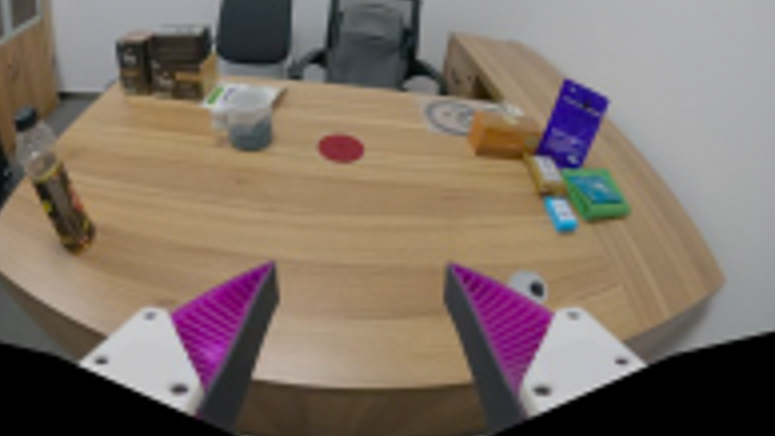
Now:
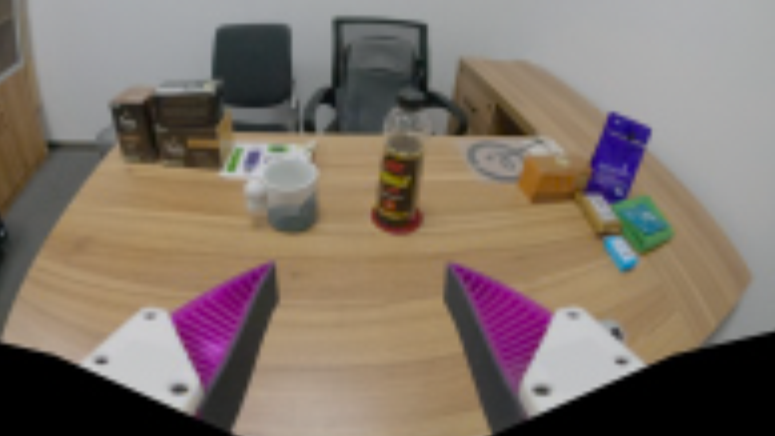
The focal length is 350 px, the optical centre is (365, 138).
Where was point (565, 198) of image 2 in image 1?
[513, 156]
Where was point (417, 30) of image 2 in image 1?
[410, 1]
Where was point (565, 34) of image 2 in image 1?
[557, 18]
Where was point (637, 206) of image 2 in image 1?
[591, 176]
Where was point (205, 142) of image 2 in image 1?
[190, 75]
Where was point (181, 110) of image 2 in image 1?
[173, 48]
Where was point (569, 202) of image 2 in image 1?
[517, 160]
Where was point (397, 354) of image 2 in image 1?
[308, 254]
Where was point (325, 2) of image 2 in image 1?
out of view
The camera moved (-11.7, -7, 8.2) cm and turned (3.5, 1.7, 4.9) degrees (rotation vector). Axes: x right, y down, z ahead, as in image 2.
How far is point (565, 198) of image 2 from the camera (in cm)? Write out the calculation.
Match in image 1: (513, 156)
Lens distortion: too large to triangulate
Estimated depth ≈ 66.4 cm
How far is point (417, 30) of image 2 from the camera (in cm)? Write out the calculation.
Match in image 1: (410, 1)
Lens distortion: too large to triangulate
Estimated depth ≈ 152.0 cm
